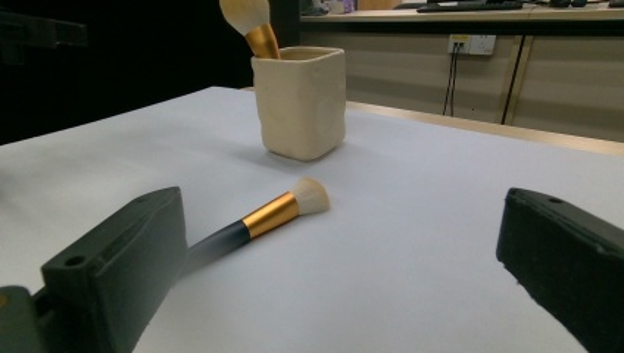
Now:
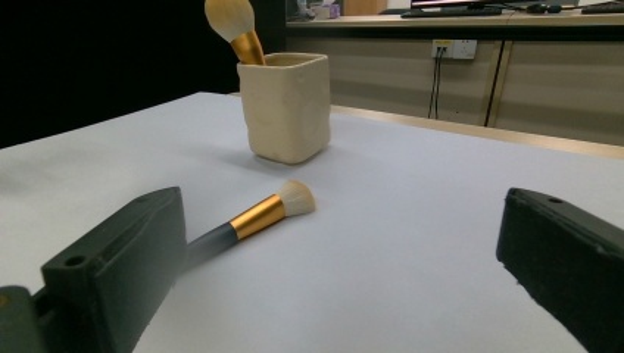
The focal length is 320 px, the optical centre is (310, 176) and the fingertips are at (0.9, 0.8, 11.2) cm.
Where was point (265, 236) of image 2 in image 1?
[278, 234]
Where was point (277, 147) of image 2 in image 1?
[291, 144]
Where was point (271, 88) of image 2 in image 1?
[286, 83]
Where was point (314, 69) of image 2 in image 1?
[330, 64]
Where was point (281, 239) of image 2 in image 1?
[294, 238]
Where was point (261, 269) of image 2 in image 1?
[272, 270]
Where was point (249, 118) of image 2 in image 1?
[263, 113]
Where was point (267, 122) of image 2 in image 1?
[281, 118]
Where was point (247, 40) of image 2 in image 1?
[262, 33]
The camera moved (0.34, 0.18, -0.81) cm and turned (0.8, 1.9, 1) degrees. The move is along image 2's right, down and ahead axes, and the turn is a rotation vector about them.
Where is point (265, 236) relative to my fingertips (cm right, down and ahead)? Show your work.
Match in image 1: (278, 234)
Lens distortion: small
Without the rotation = (278, 234) rotated by (-0.8, -1.9, -1) degrees = (268, 240)
Shift in y = 240 - 236 = 4 px, too small to triangulate
Estimated depth ≈ 26.1 cm
Right of the camera = (x - centre x) * depth / focal length = (265 - 310) * 26.1 / 320 = -3.7 cm
Down from the camera = (y - centre y) * depth / focal length = (236 - 176) * 26.1 / 320 = 4.9 cm
From the fingertips = (right, down, depth) - fingertips = (-3.7, 4.9, 26.1) - (0.9, 0.8, 11.2) = (-4.6, 4.1, 14.9) cm
Would the fingertips close on that exact spot? no
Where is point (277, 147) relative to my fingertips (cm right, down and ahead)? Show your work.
Match in image 1: (291, 144)
Lens distortion: small
Without the rotation = (291, 144) rotated by (-0.8, -1.9, -1) degrees = (280, 149)
Shift in x = 280 - 277 = 3 px, too small to triangulate
Estimated depth ≈ 35.2 cm
Right of the camera = (x - centre x) * depth / focal length = (277 - 310) * 35.2 / 320 = -3.6 cm
Down from the camera = (y - centre y) * depth / focal length = (147 - 176) * 35.2 / 320 = -3.2 cm
From the fingertips = (right, down, depth) - fingertips = (-3.6, -3.2, 35.2) - (0.9, 0.8, 11.2) = (-4.5, -4.0, 24.0) cm
Would the fingertips close on that exact spot? no
